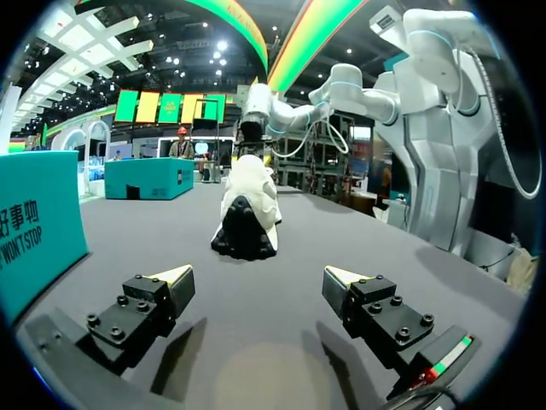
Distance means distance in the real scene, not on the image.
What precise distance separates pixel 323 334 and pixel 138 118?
6.293 metres

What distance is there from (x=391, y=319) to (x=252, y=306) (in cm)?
12.0

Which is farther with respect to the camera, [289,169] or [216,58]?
[216,58]

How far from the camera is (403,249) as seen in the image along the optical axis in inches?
9.77

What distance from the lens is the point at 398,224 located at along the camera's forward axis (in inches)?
41.31

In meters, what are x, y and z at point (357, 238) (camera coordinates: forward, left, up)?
(0.306, -0.171, -0.064)

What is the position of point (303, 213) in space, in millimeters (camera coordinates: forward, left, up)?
(476, -96, -25)

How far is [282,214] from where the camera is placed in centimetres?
45.3

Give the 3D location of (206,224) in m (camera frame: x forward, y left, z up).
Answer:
(0.342, 0.119, -0.039)

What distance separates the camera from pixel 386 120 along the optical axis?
22.38 inches

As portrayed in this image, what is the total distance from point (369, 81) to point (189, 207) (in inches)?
237.53

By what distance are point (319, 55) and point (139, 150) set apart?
19.810ft

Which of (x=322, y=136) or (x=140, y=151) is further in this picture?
(x=140, y=151)

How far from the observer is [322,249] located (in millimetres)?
257

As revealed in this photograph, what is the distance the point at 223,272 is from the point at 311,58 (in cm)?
554.7

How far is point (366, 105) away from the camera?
518 mm

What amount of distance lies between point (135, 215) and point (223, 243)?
0.932 feet

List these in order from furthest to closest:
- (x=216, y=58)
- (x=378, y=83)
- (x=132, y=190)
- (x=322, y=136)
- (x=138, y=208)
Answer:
(x=216, y=58) > (x=322, y=136) > (x=378, y=83) > (x=132, y=190) > (x=138, y=208)

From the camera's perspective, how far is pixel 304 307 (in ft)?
0.452

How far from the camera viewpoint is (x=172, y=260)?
19.2cm

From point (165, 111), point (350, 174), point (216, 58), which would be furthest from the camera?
point (165, 111)

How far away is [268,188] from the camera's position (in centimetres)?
22.6

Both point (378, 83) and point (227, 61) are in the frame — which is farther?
point (227, 61)
